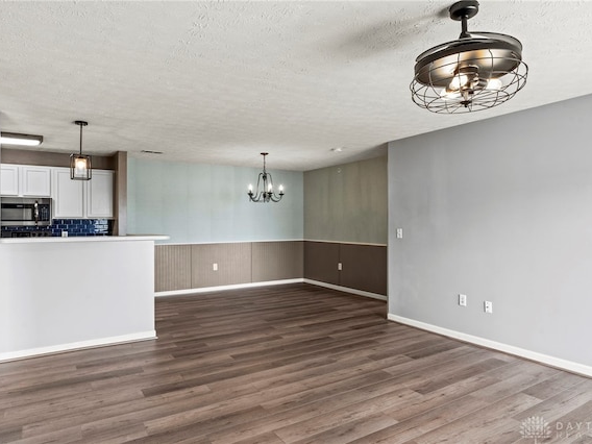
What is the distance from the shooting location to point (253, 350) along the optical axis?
4.22m

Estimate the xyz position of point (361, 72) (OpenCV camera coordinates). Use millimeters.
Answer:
(475, -1090, 2967)

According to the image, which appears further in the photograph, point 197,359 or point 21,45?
point 197,359

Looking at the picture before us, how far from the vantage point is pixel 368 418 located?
2.76 m

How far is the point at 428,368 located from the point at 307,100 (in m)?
2.65

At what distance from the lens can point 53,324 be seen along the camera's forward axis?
165 inches

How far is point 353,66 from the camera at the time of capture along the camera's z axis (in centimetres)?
285

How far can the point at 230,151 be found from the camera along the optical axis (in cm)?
632

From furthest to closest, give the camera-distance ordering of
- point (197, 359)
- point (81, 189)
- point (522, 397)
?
point (81, 189)
point (197, 359)
point (522, 397)

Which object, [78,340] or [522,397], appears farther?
[78,340]

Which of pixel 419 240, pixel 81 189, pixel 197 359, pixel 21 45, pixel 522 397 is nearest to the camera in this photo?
pixel 21 45

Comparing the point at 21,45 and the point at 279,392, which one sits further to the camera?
the point at 279,392

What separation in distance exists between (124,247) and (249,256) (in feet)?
12.5

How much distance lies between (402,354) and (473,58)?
298cm

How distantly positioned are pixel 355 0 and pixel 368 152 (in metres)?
4.48

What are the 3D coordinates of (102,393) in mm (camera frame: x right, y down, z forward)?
(-1503, 1333, 3200)

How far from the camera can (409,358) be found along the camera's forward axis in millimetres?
3960

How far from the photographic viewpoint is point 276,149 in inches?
241

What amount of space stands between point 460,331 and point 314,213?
462 cm

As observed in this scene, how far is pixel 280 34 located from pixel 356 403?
8.35ft

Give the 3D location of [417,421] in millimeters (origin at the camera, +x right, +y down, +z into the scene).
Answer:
(811, 1332, 2712)

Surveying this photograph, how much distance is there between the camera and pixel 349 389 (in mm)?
3236

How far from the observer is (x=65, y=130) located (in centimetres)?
484
